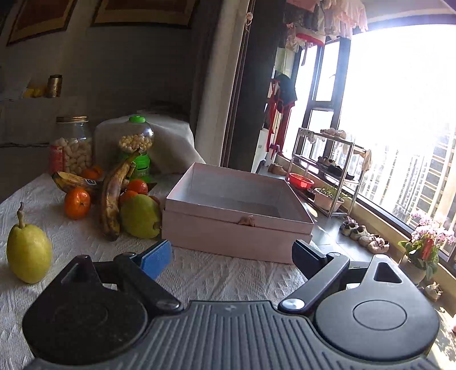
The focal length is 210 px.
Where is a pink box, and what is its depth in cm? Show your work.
Pixel: (217, 210)
Opposite edges: (165, 201), (312, 226)
Size in the image = √((312 - 165)² + (226 - 201)²) = 149 px
True size ≈ 18.8 cm
Distance from the camera = focal length × true size / size in the image = 210 × 18.8 / 149 = 26.5 cm
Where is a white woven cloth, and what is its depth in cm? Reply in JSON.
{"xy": [195, 275], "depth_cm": 22.8}
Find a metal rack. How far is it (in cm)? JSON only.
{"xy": [303, 133], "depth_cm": 235.5}
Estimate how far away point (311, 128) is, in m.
2.859
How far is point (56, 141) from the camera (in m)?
0.343
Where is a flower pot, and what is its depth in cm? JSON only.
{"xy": [322, 201], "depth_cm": 197.0}
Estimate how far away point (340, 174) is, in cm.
178.5
